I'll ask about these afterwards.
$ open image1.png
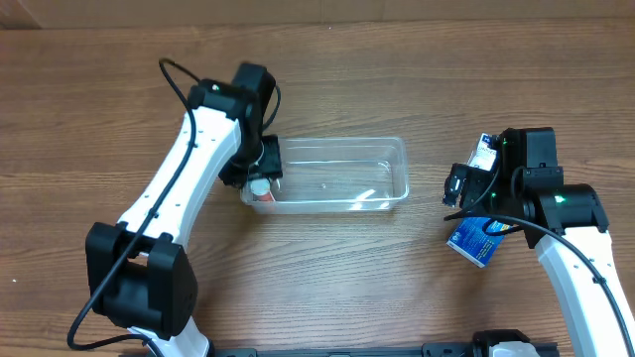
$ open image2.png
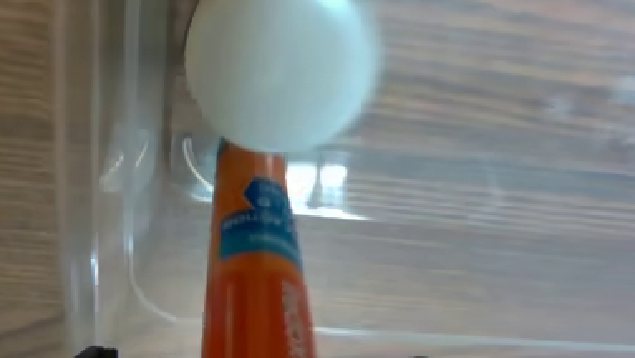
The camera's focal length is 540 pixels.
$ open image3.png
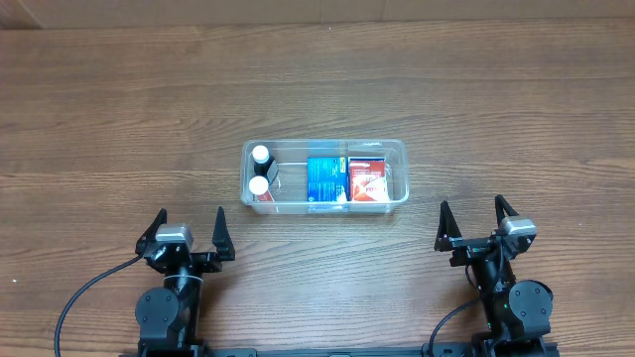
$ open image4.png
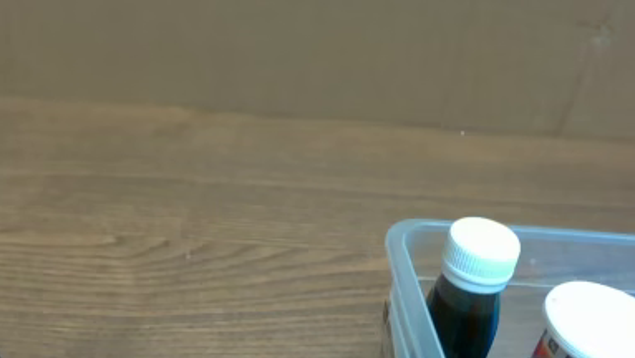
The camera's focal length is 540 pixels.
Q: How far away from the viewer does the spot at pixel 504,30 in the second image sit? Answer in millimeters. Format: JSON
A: {"answer_mm": 204}
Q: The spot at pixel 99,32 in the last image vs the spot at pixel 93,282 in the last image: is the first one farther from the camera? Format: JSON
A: {"answer": true}
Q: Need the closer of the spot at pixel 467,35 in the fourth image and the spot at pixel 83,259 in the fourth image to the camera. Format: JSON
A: {"answer": "spot at pixel 83,259 in the fourth image"}
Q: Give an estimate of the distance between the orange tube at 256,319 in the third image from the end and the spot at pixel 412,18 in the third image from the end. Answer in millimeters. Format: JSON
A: {"answer_mm": 126}
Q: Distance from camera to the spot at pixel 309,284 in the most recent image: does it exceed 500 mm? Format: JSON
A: {"answer": false}
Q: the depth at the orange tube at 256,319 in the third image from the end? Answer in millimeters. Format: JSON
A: {"answer_mm": 120}
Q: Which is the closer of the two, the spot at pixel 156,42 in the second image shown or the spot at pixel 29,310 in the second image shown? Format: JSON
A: {"answer": "spot at pixel 156,42 in the second image shown"}
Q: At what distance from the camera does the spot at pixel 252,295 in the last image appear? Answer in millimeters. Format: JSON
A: {"answer_mm": 351}
